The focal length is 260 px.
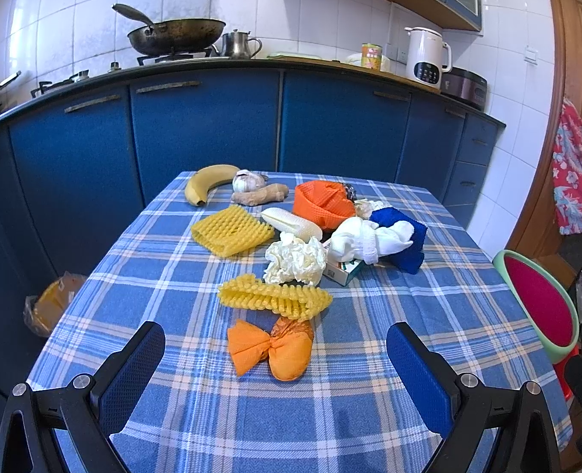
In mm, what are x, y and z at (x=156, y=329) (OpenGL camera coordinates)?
(-55, -38, -94)

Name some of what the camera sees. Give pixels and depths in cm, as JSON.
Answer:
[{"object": "blue plaid tablecloth", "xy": [370, 439], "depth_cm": 13.8}, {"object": "white sock", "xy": [370, 239], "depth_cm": 25.9}, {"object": "small green-and-white carton", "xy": [344, 272], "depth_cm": 26.3}]

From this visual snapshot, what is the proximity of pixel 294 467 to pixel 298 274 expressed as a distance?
0.530ft

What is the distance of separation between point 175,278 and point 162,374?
0.114 m

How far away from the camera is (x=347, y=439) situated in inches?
5.44

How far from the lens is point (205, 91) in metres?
0.543

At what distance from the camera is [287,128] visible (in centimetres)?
67.3

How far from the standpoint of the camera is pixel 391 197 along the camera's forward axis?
478 mm

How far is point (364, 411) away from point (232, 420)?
96mm

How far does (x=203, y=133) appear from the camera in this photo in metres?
0.598

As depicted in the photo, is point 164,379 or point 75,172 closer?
point 164,379

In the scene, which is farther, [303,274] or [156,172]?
[156,172]

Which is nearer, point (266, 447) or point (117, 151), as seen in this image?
point (266, 447)

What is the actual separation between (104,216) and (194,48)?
58.6 centimetres

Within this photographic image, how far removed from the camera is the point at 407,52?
1.115 metres

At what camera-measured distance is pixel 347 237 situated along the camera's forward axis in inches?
10.49

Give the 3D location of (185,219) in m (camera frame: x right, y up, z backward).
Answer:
(-0.153, 0.026, -0.362)

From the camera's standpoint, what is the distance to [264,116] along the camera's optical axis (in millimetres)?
635
